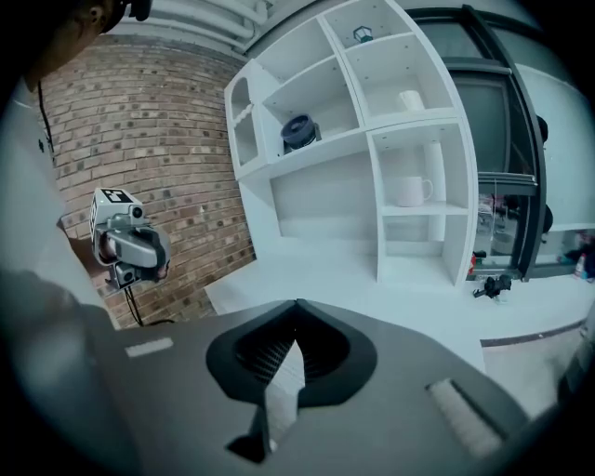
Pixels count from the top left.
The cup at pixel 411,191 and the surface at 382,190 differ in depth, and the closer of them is the cup at pixel 411,191.
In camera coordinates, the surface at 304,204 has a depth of 88.4 centimetres.
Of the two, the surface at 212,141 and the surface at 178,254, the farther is the surface at 212,141.
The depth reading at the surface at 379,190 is 37.8 centimetres.
